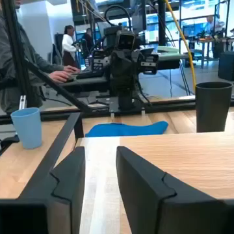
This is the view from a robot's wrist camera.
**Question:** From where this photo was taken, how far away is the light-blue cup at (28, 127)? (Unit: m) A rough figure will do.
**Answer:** 0.5 m

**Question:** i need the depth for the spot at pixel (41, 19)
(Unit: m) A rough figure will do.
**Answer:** 5.3 m

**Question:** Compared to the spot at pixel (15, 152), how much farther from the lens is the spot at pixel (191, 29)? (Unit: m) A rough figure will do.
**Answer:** 4.4 m

